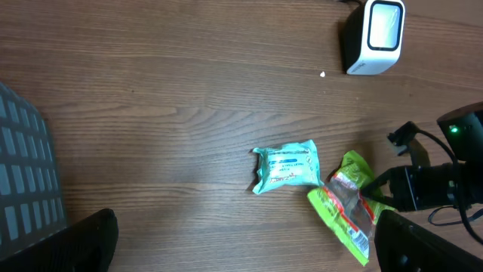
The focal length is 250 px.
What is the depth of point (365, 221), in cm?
42.5
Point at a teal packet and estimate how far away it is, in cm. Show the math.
Pixel: (289, 167)
Opposite edges: (257, 170), (318, 162)
Size in pixels = √((318 − 257)² + (170 − 162)²) = 62 px
Actual size ≈ 10.5 cm
Depth = focal length × actual size / size in pixels = 250 × 10.5 / 62 = 42.3 cm
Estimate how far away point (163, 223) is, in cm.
37.8
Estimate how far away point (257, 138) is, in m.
0.43
